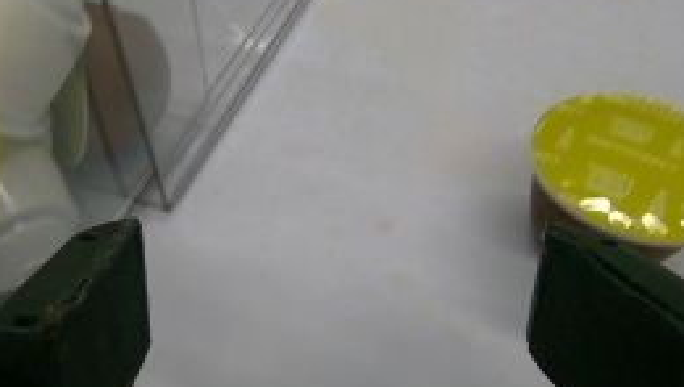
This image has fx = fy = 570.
Query: I wonder if point (572, 311) is further away from the camera than point (61, 138).
Result: no
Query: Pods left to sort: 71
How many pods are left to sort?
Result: There are 71 pods left to sort.
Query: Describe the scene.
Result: Two dark gripper jaws reach in from the bottom corners over a pale, slightly spotted surface. A small pod with a shiny yellow-green top sits on the right, and a clear plastic container with white and brownish items is at the upper left.
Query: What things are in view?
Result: Yellow-green-topped pod, clear plastic box holding pods, pale surface, dark gripper jaws
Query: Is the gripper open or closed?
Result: Open
Query: Estimate the distance that separates point (64, 325) and the yellow-green lid @ (640, 164). Use a full sentence.
Result: The straight-line distance between point (64, 325) and the yellow-green lid @ (640, 164) is 0.145m.
